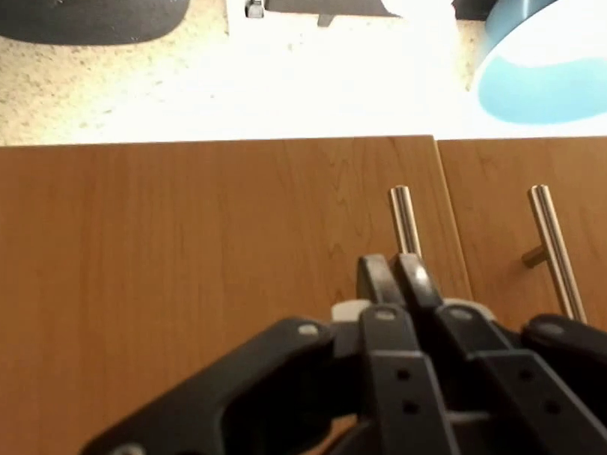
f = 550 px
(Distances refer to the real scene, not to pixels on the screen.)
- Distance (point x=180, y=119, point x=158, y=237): 15.9 in
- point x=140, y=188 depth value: 12.2 in
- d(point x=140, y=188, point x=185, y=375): 4.3 in
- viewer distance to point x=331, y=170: 13.2 in
